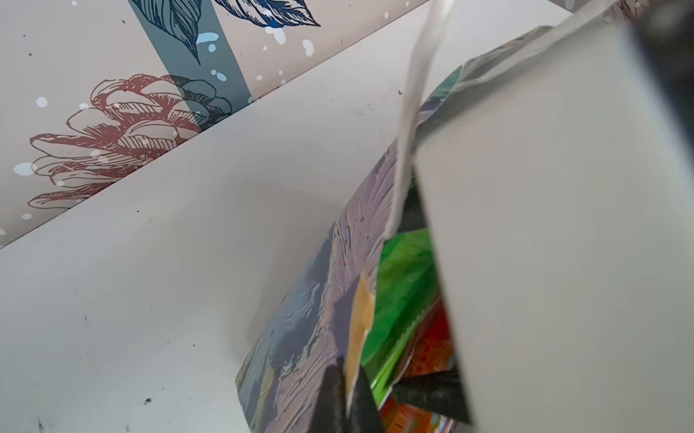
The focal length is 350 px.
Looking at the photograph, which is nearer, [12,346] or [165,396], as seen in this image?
[165,396]

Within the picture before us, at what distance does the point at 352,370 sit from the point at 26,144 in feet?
1.56

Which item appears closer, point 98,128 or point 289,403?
point 289,403

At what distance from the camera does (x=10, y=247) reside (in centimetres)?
42.4

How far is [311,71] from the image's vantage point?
0.54 m

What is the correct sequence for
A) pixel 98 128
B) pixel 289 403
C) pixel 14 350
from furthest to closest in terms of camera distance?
1. pixel 98 128
2. pixel 14 350
3. pixel 289 403

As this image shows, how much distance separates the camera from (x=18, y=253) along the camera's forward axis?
16.52 inches

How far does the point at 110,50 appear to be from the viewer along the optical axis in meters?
0.37

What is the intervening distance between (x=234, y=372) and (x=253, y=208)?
0.17m

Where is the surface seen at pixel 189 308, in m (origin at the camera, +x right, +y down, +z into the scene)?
(-0.169, 0.091, 0.383)

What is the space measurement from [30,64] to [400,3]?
53.0cm

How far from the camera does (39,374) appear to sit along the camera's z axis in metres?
0.36

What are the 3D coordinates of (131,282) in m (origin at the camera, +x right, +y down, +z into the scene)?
(-0.242, 0.068, 0.399)

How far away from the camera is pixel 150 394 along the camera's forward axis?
0.35 metres

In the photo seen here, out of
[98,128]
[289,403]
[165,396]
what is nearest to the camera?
[289,403]

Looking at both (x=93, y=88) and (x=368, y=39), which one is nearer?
(x=93, y=88)

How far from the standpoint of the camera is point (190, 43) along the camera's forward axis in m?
0.42

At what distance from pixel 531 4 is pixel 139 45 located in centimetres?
61.9

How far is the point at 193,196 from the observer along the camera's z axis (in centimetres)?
44.4

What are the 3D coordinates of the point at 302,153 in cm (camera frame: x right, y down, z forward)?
(-6.1, -8.1, 46.7)

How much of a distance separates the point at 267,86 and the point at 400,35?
0.783 feet

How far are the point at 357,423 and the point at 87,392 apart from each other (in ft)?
1.29

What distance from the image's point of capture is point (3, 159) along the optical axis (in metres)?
0.38
